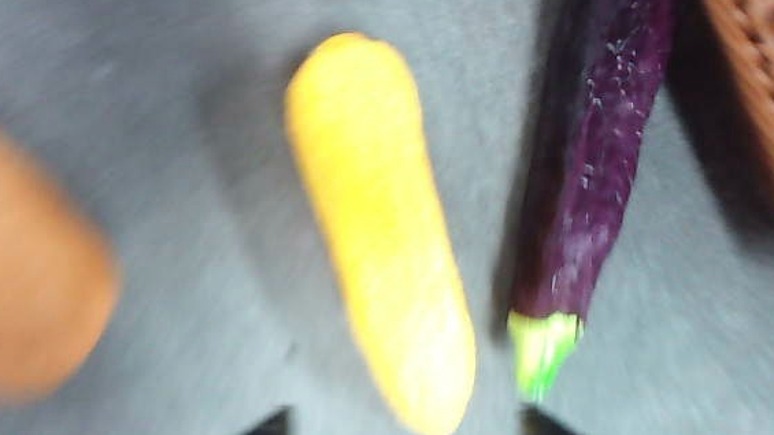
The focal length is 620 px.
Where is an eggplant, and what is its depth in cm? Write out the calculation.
Position in the image: (599, 88)
Opposite edges: (531, 170), (629, 194)
Size in the image = √((629 − 531)² + (194 − 170)²) = 101 px
True size ≈ 3.9 cm
Distance from the camera = focal length × true size / size in the image = 620 × 3.9 / 101 = 23.9 cm
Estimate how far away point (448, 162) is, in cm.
25.0
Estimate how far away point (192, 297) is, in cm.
22.4
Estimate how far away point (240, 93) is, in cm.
22.9
